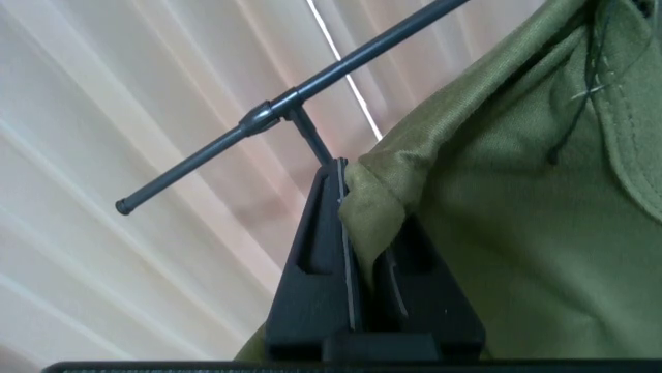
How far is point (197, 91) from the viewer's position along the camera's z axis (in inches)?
26.01

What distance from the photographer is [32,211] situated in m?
0.77

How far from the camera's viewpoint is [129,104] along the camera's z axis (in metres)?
0.64

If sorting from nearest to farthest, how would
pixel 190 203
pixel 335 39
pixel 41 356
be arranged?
1. pixel 335 39
2. pixel 190 203
3. pixel 41 356

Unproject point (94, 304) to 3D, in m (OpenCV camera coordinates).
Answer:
(-0.628, 0.322, 0.906)

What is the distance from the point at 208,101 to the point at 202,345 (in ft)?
2.45

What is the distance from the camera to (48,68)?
0.63 meters

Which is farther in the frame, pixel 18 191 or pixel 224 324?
pixel 224 324

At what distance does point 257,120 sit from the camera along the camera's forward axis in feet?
1.44

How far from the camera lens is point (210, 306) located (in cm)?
92.9

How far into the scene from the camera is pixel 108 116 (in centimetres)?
68.1

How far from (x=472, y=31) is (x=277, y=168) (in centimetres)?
47.5

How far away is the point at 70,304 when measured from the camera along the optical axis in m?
0.90

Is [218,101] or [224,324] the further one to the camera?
[224,324]

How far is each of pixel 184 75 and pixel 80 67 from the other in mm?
188

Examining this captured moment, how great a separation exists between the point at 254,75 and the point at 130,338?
855mm

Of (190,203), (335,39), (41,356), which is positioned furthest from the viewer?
(41,356)

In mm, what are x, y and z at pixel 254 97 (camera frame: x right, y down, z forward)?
(-141, -172, 663)

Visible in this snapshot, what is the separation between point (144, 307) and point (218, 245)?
300 millimetres

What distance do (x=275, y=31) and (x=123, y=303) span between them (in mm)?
811

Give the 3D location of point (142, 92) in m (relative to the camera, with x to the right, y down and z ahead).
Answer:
(-0.349, -0.175, 0.636)

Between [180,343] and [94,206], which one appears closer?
[94,206]

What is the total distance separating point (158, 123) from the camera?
0.66 metres
